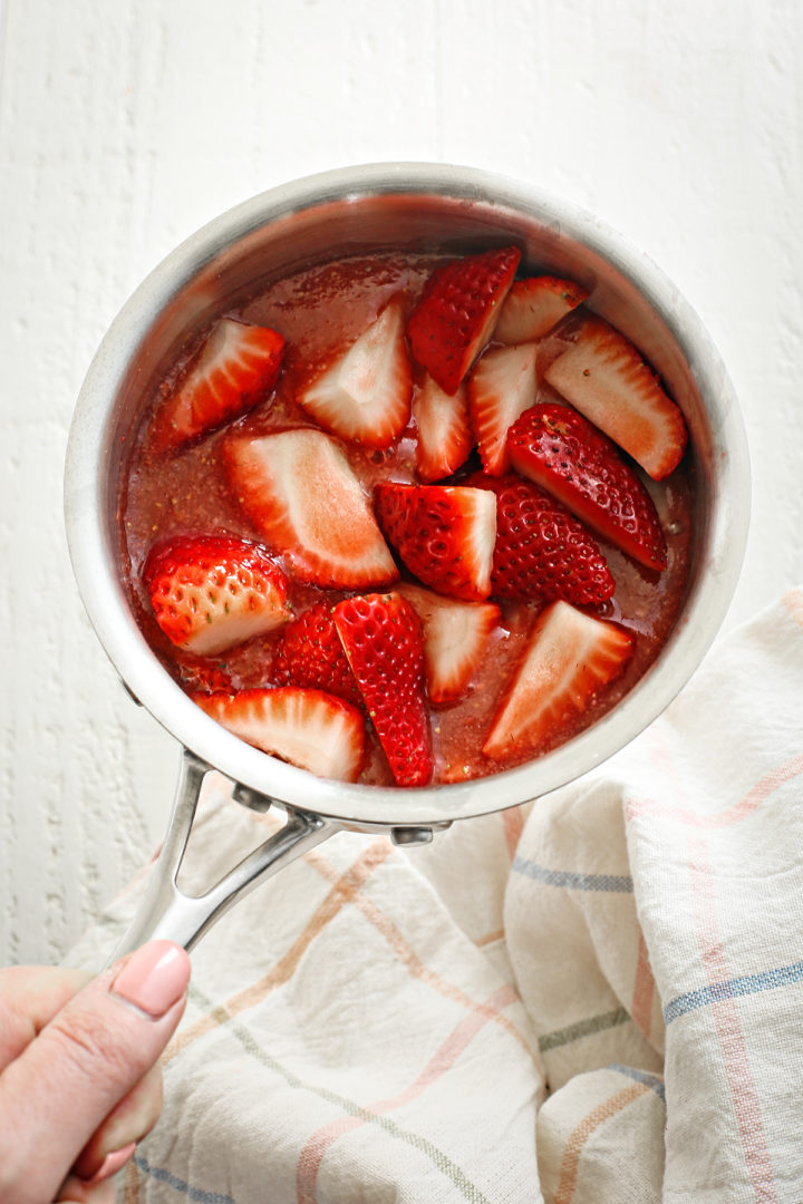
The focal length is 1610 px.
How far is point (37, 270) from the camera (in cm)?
50.2
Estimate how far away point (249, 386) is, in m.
0.40
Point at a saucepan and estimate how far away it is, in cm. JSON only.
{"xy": [282, 253], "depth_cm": 40.2}
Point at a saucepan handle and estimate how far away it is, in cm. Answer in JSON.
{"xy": [224, 891], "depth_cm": 36.4}
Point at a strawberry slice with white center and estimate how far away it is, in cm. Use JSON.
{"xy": [390, 679], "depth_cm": 38.0}
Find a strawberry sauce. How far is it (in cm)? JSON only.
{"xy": [214, 508], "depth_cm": 39.7}
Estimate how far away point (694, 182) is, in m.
0.50
